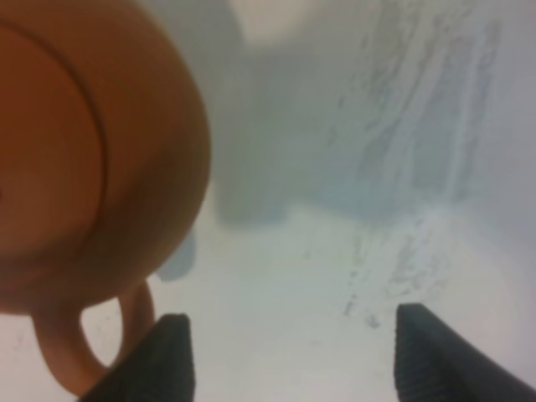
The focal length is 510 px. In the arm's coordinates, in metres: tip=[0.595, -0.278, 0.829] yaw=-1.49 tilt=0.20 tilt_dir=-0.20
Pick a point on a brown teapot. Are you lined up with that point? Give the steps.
Brown teapot: at (105, 146)
Where the gripper would land: (259, 245)
Error right in the picture: about -0.039 m
Error up in the picture: about 0.043 m
Picture right, in the arm's axes = (cos(yaw), sin(yaw)) = (cos(-1.49), sin(-1.49)) = (0.081, -0.997)
Picture up, in the arm's axes = (-sin(yaw), cos(yaw)) = (0.997, 0.081)
Move = error right * picture right + error up * picture up = -0.039 * (0.081, -0.997) + 0.043 * (0.997, 0.081) = (0.040, 0.042) m
New position = tip + move = (0.595, -0.278) + (0.040, 0.042) = (0.635, -0.236) m
Length of the move = sqrt(0.040^2 + 0.042^2) = 0.058 m
Lined up (within 0.02 m)? 0.058 >= 0.02, so no
